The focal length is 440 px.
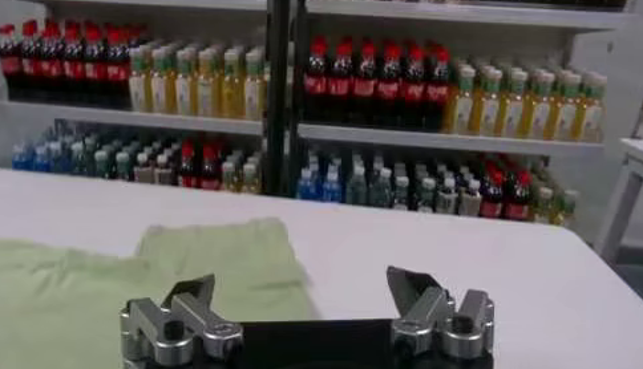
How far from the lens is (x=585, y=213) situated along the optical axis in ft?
4.699

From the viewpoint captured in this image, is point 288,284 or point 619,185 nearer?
point 288,284

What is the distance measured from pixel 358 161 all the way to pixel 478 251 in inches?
36.07

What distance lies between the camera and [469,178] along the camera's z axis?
1.411 m

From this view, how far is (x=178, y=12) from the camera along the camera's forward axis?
1.532m

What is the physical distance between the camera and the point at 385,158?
5.072 ft

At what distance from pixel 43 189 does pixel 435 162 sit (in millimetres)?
1230

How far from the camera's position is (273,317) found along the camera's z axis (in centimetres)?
40.4

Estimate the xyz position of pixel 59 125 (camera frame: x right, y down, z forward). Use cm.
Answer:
(-102.1, -23.0, 164.4)

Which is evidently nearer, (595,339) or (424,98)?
(595,339)

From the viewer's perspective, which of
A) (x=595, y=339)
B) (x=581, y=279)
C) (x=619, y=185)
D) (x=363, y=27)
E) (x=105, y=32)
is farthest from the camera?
(x=363, y=27)

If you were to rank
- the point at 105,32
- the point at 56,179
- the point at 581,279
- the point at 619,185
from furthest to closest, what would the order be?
the point at 105,32
the point at 619,185
the point at 56,179
the point at 581,279

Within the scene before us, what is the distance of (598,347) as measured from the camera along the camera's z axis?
40.9 centimetres

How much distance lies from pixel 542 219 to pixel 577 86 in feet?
1.307

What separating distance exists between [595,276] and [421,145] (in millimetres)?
830

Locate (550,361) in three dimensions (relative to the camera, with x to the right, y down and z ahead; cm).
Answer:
(19.5, 15.1, 38.6)

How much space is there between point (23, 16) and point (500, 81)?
1.751 meters

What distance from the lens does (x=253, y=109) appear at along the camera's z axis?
4.382 ft

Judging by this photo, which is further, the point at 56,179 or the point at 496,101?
the point at 496,101

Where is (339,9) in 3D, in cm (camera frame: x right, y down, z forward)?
(4.8, -48.1, 122.1)

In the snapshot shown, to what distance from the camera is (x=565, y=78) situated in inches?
50.28

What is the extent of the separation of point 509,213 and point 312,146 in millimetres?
672

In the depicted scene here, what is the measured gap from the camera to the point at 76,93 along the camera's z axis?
1365mm
